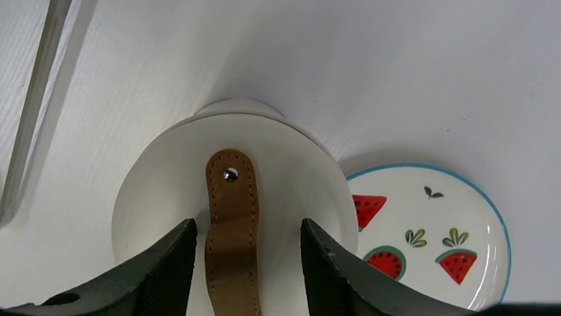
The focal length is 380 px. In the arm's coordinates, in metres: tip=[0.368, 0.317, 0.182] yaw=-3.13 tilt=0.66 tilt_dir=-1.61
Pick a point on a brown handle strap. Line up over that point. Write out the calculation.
Brown handle strap: pixel (231, 245)
Going straight down, the gripper lands at: (245, 222)
Gap right in the picture ≈ -0.005 m
Gap up in the picture ≈ -0.006 m
Picture right, in the arm's axes = (cos(yaw), sin(yaw)) = (cos(-3.13), sin(-3.13)) = (-1.000, -0.012)
Picture up, in the arm's axes = (-sin(yaw), cos(yaw)) = (0.012, -1.000)
Move = gap right * picture right + gap up * picture up = -0.005 * (-1.000, -0.012) + (-0.006) * (0.012, -1.000) = (0.005, 0.006) m
Goal = tip + move = (0.368, 0.317) + (0.005, 0.006) = (0.373, 0.323) m
Length of the move = sqrt(0.005^2 + 0.006^2) = 0.008 m
Already lined up (within 0.02 m)? 0.008 < 0.02, so yes
